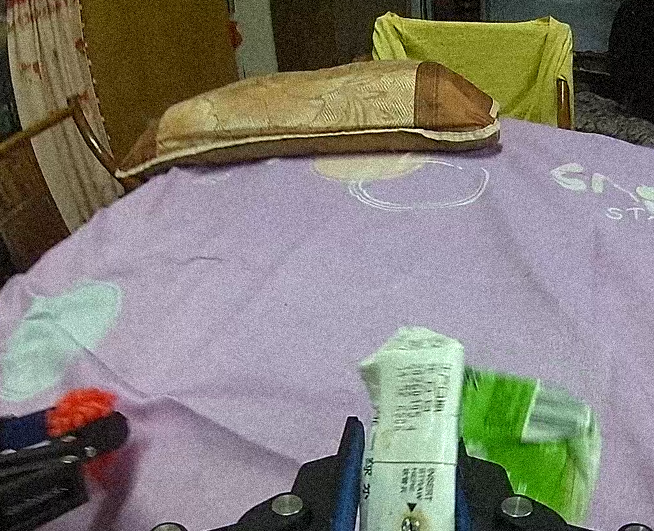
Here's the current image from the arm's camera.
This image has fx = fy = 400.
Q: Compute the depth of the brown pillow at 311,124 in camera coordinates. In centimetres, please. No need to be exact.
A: 52
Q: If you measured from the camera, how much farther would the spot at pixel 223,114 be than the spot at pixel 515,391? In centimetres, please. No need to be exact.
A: 45
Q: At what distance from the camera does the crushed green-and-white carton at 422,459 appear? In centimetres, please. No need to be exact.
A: 9
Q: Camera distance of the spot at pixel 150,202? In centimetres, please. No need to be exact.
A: 51
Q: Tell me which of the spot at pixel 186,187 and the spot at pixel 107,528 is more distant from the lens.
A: spot at pixel 186,187
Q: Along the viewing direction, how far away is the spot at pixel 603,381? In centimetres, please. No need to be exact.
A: 16
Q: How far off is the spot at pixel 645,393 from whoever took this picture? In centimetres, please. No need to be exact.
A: 15
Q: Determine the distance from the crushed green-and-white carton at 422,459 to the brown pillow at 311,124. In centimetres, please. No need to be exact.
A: 50
